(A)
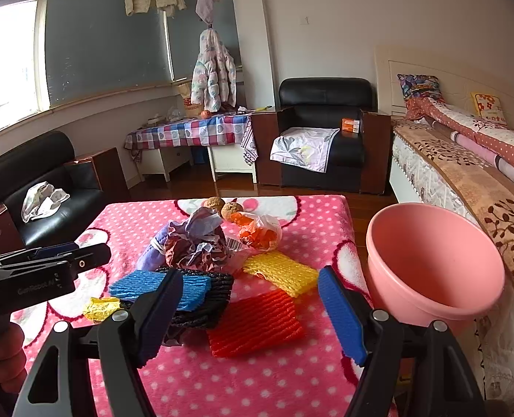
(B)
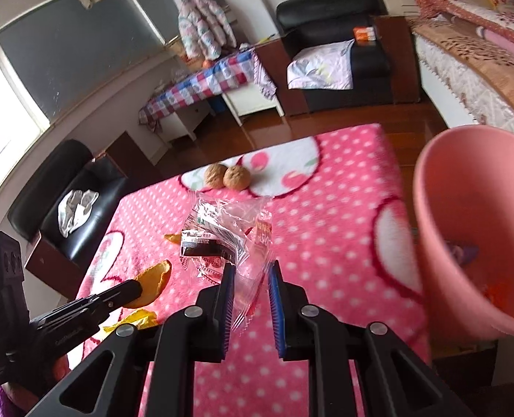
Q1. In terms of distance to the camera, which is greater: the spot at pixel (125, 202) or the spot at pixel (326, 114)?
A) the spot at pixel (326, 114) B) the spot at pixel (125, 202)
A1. A

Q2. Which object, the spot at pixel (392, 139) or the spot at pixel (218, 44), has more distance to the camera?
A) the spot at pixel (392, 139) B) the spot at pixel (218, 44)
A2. B

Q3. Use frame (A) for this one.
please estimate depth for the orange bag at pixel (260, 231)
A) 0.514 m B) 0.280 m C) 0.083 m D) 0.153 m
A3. B

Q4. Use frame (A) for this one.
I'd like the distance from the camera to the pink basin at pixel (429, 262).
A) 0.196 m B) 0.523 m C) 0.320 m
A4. C

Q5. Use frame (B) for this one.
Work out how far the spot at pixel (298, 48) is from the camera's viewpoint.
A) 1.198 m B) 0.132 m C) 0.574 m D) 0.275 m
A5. A

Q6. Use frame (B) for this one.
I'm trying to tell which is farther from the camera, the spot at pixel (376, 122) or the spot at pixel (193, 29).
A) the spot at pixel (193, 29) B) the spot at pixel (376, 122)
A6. A

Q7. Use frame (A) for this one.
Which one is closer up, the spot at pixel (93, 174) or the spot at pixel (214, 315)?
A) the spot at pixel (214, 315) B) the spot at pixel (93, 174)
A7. A

